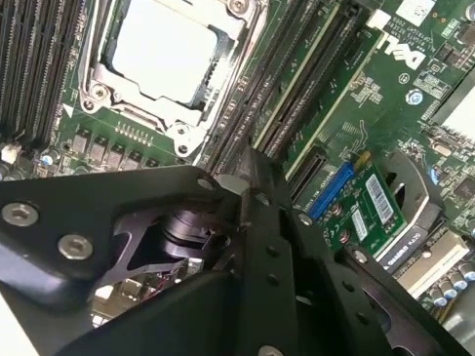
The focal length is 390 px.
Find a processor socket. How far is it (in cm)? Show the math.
Location: (171, 45)
Edge pixels: (107, 8), (240, 71)
Size in pixels = sqrt((240 - 107)^2 + (71 - 8)^2) = 147 px
True size: about 6.8 cm
Depth = focal length * true size / size in pixels = 390 * 6.8 / 147 = 18.0 cm
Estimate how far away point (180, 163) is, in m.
0.224
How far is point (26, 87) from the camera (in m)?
0.205
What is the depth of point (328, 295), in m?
0.093
